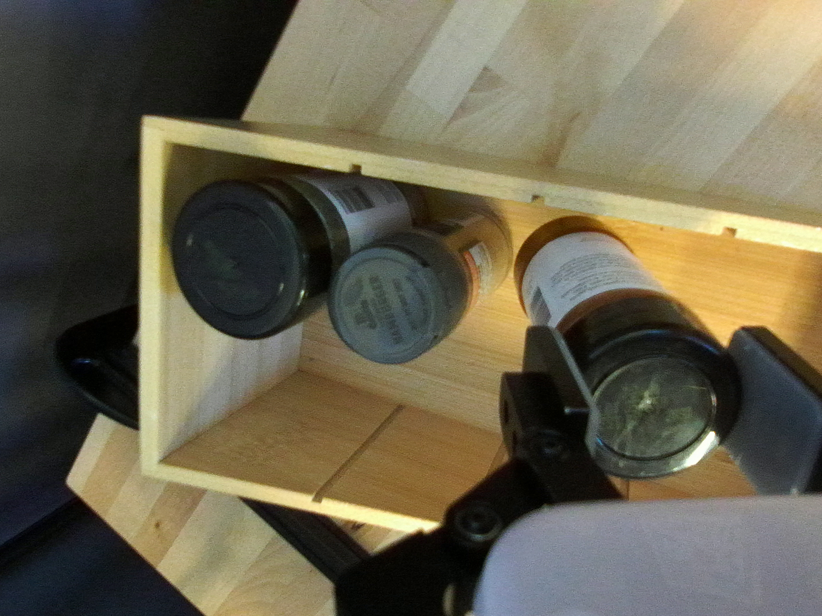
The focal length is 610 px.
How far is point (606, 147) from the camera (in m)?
0.279
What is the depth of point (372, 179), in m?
0.262
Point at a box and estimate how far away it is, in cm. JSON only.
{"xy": [294, 425], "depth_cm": 30.2}
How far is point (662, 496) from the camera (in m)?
0.294
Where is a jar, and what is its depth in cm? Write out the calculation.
Position in the image: (268, 231)
Edges: (293, 175), (305, 316)
Span in the image = √((305 - 293)² + (316 - 175)²) = 142 px
Real span ≈ 5.0 cm
Depth = focal length · real span / span in the image = 610 · 5.0 / 142 = 21.5 cm
